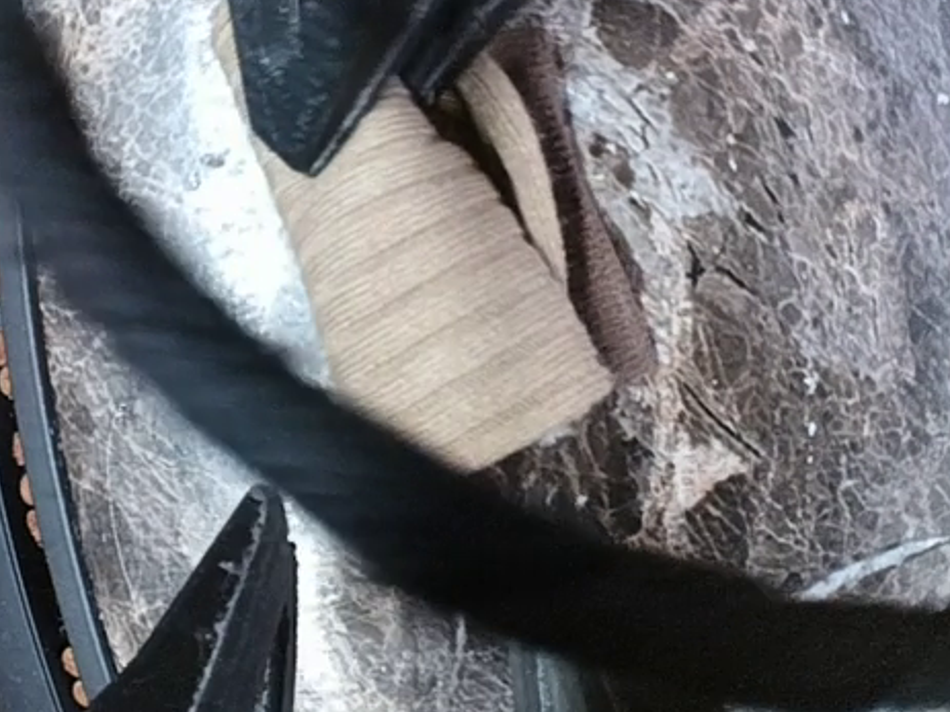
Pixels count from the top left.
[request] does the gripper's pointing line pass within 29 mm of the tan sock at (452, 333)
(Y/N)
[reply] Y
